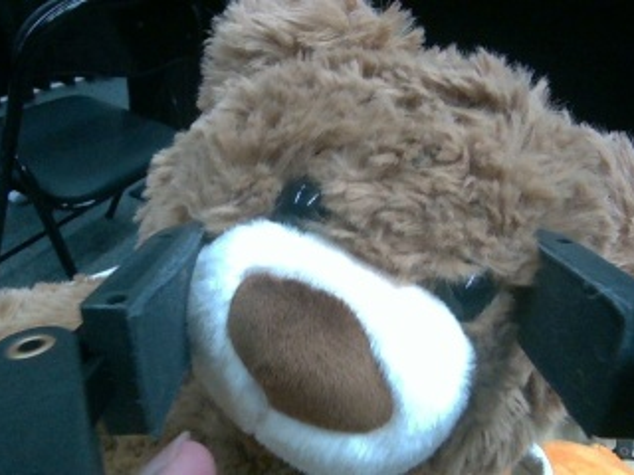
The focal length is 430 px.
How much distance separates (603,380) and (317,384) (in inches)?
2.00

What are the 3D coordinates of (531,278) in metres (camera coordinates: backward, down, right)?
(-0.092, 0.009, 0.046)

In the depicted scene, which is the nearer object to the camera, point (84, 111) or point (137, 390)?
point (137, 390)

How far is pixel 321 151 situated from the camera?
0.354 ft

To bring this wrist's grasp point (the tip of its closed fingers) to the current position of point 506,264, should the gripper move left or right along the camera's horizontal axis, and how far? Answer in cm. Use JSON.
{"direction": "right", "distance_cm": 3.2}

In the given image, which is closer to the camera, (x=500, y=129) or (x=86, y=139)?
(x=500, y=129)

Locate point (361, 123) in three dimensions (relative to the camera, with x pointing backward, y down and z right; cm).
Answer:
(-11.1, -2.9, 1.2)

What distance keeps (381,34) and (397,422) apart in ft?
0.363

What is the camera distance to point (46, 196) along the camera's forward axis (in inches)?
31.61

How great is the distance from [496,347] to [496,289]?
0.086ft

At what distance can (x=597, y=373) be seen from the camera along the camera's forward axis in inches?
2.93

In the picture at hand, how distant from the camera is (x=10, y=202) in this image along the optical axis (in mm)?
1385

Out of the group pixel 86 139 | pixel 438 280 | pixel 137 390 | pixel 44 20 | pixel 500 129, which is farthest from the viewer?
pixel 86 139

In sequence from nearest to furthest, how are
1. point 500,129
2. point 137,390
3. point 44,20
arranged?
1. point 137,390
2. point 500,129
3. point 44,20

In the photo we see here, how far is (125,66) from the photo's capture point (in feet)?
2.553

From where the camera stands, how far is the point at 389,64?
0.428ft

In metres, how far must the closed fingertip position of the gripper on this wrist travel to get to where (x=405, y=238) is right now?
0.020

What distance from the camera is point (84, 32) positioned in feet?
2.193

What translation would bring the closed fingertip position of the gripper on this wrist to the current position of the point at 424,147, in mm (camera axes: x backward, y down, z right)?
(-8, -33, 21)

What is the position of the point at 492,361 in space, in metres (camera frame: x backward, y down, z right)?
(-0.116, 0.034, 0.048)

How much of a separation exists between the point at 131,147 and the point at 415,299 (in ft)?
3.231

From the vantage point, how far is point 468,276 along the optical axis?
0.098 meters

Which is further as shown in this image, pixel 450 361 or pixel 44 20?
pixel 44 20

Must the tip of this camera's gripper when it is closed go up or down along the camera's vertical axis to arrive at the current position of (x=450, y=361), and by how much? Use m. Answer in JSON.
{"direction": "down", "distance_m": 0.025}

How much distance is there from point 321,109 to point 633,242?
85 millimetres

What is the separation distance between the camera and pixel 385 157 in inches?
4.07

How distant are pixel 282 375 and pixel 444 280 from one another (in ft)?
0.150
